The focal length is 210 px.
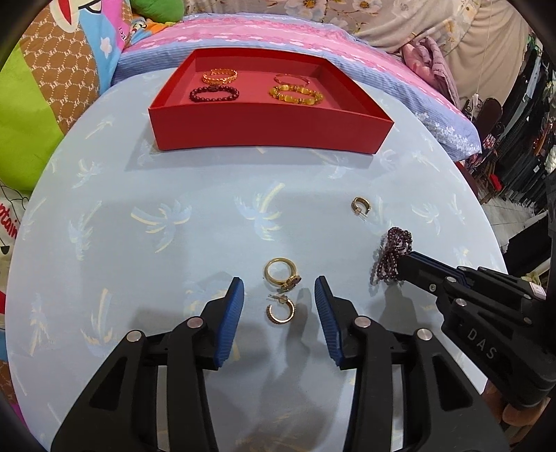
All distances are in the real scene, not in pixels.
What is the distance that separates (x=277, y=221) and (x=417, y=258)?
0.11 meters

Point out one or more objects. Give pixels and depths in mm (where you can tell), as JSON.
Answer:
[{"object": "gold ring", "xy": [279, 270]}, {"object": "gold hoop earring", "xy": [280, 313]}, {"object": "gold braided bangle", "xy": [220, 75]}, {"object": "red tray", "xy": [271, 132], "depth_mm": 186}, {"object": "dark red bead bracelet", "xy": [214, 94]}, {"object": "amber bead bracelet", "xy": [295, 95]}]

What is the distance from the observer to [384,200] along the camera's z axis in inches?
7.69

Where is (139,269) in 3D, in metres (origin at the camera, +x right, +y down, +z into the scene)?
(-0.096, 0.030, 0.124)

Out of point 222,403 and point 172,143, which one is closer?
point 222,403

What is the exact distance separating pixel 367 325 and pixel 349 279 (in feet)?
0.25

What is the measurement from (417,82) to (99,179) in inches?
39.93

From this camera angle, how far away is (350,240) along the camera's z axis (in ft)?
0.54

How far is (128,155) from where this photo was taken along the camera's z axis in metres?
0.17

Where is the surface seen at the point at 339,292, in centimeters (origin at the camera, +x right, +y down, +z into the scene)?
(4.3, 4.7, 14.2)

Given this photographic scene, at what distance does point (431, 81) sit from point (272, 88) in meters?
1.05

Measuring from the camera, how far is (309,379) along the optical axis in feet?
0.35

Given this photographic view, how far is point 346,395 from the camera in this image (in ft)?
0.34

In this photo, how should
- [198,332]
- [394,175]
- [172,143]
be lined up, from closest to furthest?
1. [198,332]
2. [172,143]
3. [394,175]

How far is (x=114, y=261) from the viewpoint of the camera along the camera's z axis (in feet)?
0.40

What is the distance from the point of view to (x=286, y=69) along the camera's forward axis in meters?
0.32

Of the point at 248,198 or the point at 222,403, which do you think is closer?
the point at 222,403

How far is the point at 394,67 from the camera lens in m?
0.60
